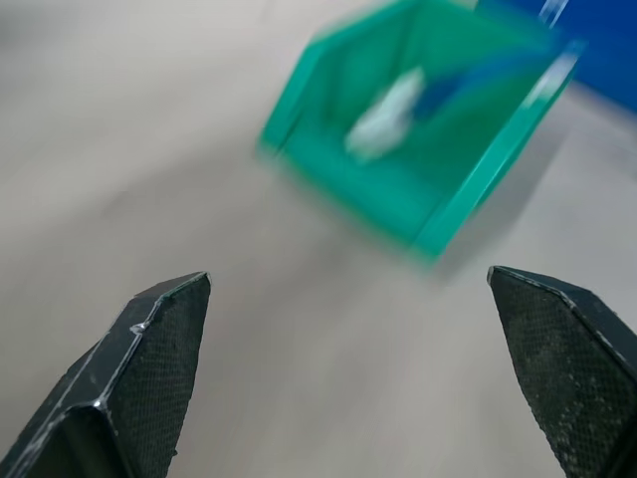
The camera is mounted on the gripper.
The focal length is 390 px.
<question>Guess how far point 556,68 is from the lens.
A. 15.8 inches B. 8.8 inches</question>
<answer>B. 8.8 inches</answer>
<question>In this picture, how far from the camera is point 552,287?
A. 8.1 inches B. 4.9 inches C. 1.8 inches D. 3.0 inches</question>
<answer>D. 3.0 inches</answer>
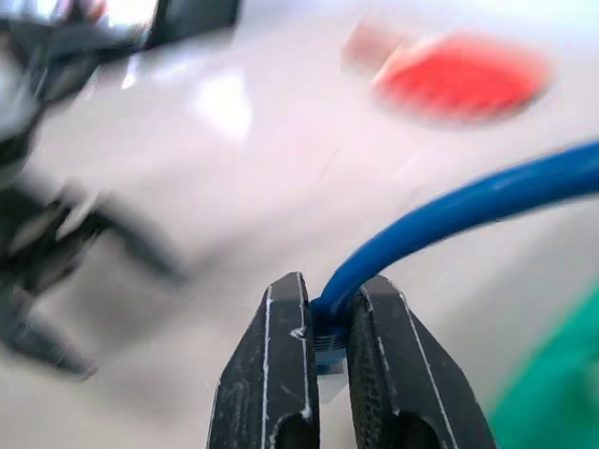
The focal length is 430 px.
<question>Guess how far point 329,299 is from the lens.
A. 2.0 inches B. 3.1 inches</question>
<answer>B. 3.1 inches</answer>
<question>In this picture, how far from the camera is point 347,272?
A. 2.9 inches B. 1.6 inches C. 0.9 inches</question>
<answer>A. 2.9 inches</answer>
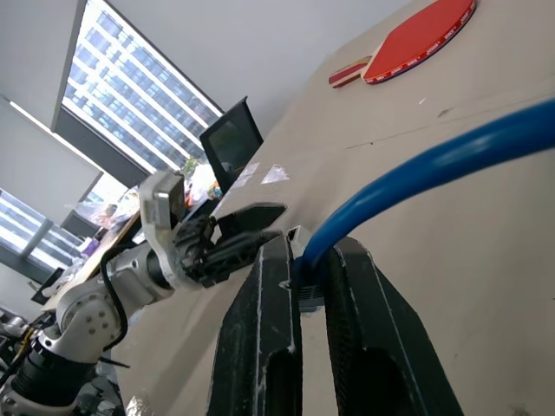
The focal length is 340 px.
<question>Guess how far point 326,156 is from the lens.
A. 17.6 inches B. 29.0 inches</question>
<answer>A. 17.6 inches</answer>
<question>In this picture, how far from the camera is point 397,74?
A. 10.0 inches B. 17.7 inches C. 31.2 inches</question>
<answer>B. 17.7 inches</answer>
